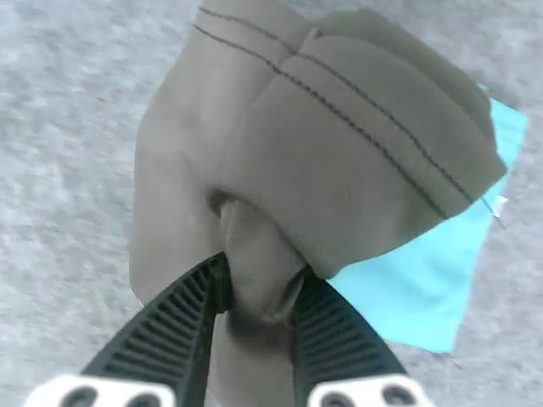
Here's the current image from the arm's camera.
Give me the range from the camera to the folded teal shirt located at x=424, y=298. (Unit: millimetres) About 255 mm
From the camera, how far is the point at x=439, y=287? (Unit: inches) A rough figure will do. About 10 in
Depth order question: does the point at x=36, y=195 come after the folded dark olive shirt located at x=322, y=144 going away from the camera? Yes
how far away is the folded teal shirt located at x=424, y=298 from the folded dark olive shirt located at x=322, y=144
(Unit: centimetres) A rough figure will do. About 18 cm
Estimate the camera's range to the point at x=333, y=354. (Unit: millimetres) About 89 mm
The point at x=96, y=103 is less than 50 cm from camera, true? Yes
